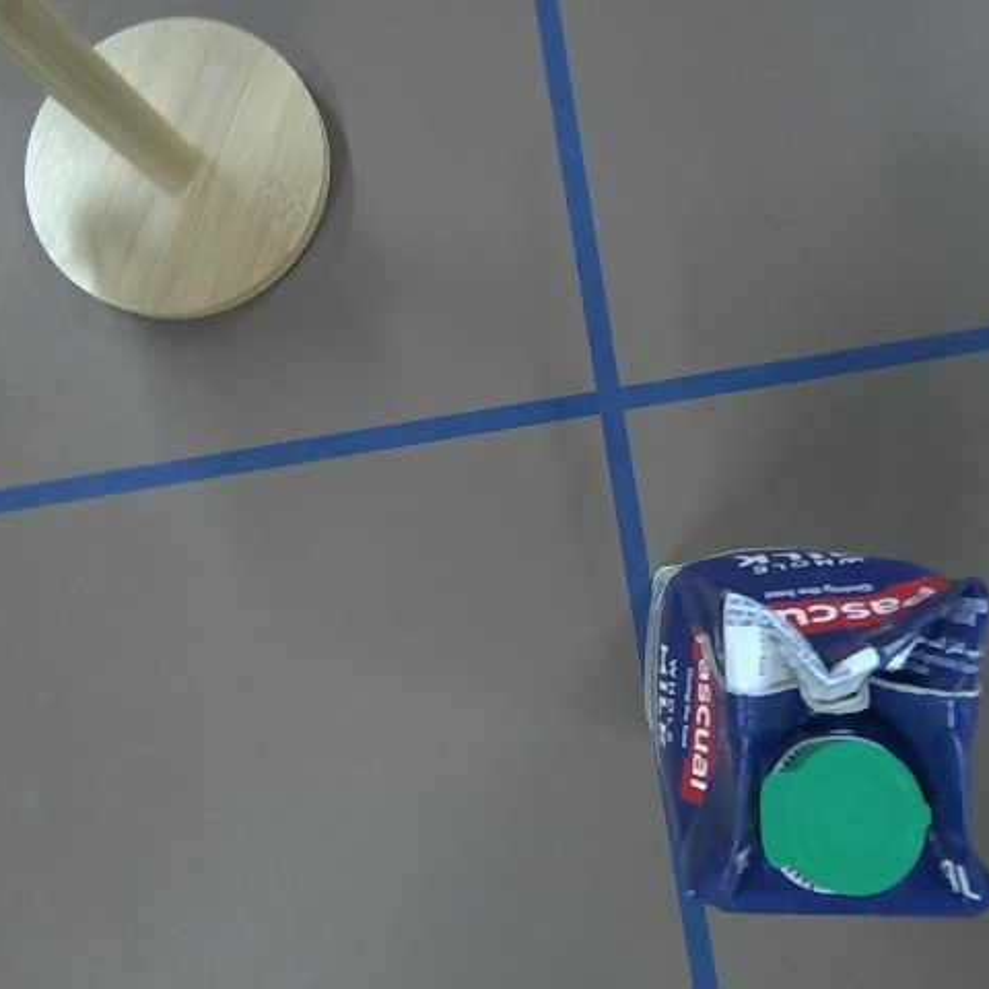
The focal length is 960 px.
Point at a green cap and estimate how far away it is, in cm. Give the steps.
Pixel: (847, 814)
Edge pixels: (763, 793), (924, 836)
Size in the image = √((924 - 763)² + (836 - 793)²) = 167 px
True size ≈ 3.4 cm
Distance from the camera = focal length × true size / size in the image = 960 × 3.4 / 167 = 19.5 cm
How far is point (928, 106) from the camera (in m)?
0.404
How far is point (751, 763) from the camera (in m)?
0.198
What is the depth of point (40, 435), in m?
0.398
